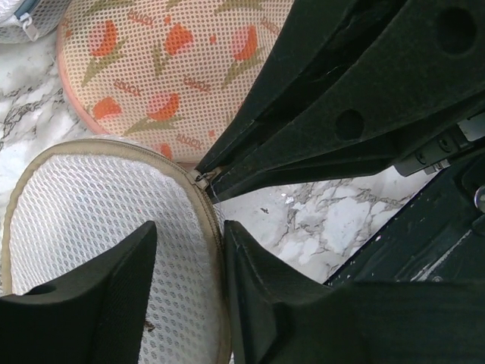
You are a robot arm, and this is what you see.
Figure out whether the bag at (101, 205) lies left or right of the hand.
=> left
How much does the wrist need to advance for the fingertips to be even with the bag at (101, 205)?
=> 1.0 centimeters
